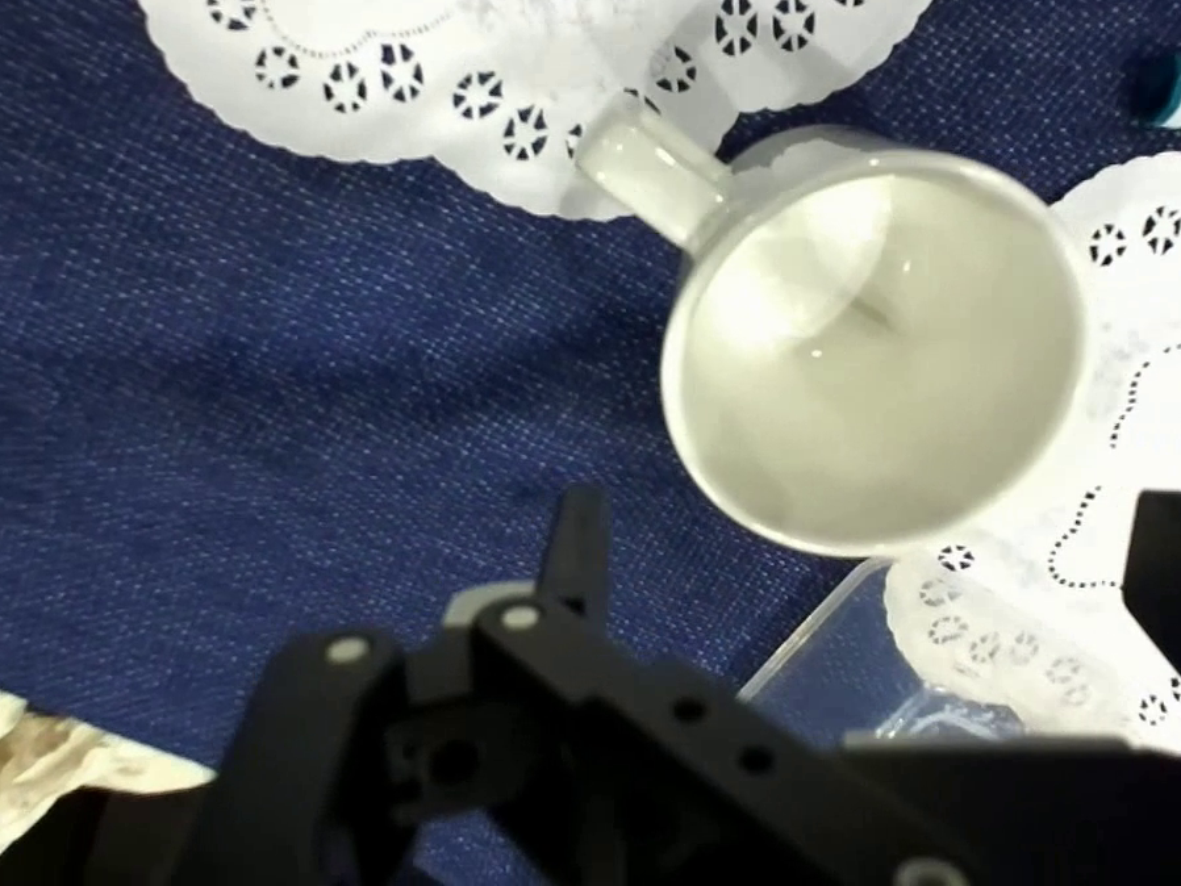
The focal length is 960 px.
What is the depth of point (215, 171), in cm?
26.6
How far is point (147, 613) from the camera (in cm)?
33.1
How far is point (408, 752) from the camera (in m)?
0.111
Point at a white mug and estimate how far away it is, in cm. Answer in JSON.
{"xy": [877, 362], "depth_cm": 26.9}
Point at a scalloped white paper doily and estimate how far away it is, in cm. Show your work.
Position in the image: (375, 49)
Opposite edges: (182, 78), (856, 78)
Apparent size = 856 − 182 = 674 px
Physical size ≈ 17.9 cm
Distance = focal length × physical size / apparent size = 960 × 17.9 / 674 = 25.5 cm
